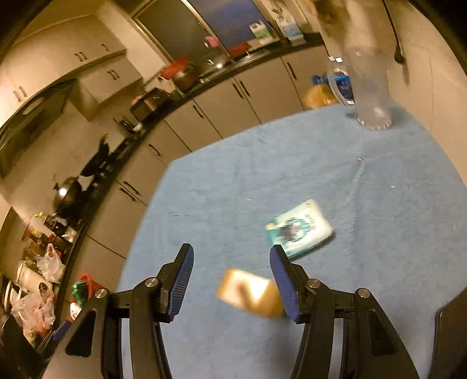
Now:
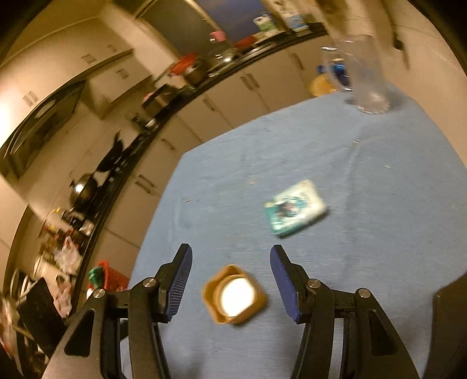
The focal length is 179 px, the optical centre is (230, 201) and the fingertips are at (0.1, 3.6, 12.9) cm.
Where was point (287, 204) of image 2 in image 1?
[291, 227]
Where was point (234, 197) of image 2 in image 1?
[228, 214]
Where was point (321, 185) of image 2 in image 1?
[324, 205]
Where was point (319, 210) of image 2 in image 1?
[325, 234]
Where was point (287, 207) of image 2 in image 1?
[291, 230]
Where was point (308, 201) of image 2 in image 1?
[312, 224]
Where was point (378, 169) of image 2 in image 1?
[384, 189]
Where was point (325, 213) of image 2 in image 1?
[330, 237]
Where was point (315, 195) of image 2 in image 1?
[320, 217]
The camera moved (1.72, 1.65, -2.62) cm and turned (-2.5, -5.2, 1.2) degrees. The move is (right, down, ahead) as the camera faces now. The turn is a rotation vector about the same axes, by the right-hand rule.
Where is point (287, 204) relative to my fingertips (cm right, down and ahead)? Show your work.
In image 1: (291, 227)
Lens distortion: small
Corrected for the turn = (291, 227) rotated by (2.5, 5.2, -1.2) degrees = (310, 218)
Parallax in x = 310 - 287 = 23 px
Pixels from centre = 310 - 230 = 80 px
Depth = (focal length * move right - pixels from centre * move ahead) / parallax = (179 * 1.72 - 80 * (-2.62)) / 23 = (307.88 - (-209.6)) / 23 = 517.48 / 23 = 22.5 cm
Right of the camera: about 7.5 cm
Down from the camera: about 0.3 cm
From the fingertips = (right, down, depth) - fingertips = (7.5, 0.3, 22.5) - (0.1, 3.6, 12.9) = (7.4, -3.3, 9.6) cm
Would closing now pinch that exact spot? no
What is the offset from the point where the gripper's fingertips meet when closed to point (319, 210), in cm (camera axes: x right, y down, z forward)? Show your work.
In image 1: (325, 234)
Lens distortion: too large to triangulate
Depth: about 19.9 cm
Right of the camera: about 10.9 cm
Down from the camera: about 1.1 cm
From the fingertips = (right, down, depth) - fingertips = (10.9, 1.1, 19.9) - (0.1, 3.6, 12.9) = (10.8, -2.5, 7.0) cm
Would closing now pinch that exact spot? no
